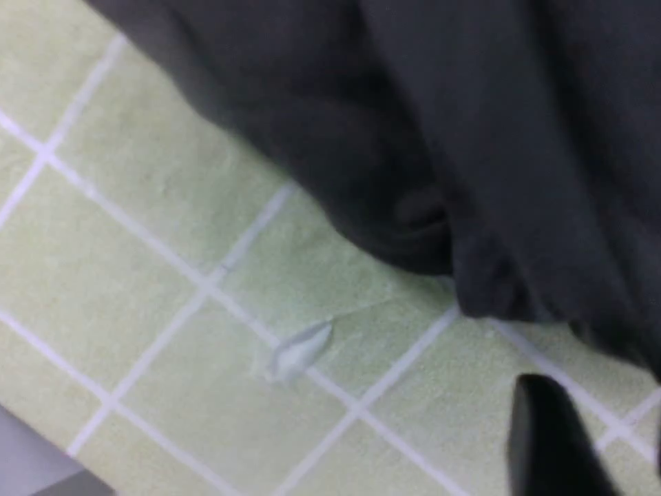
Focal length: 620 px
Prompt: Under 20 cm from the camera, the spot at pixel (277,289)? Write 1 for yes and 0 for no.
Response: 1

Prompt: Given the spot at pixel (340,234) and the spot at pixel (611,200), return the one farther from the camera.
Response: the spot at pixel (340,234)

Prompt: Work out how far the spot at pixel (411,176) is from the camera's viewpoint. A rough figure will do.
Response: 13 cm

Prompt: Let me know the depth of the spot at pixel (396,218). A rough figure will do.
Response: 13 cm

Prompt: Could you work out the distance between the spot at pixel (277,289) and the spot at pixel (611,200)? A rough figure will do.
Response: 8 cm

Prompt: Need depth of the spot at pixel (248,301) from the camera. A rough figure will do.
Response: 15 cm

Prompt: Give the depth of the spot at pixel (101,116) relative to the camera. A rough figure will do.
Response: 15 cm

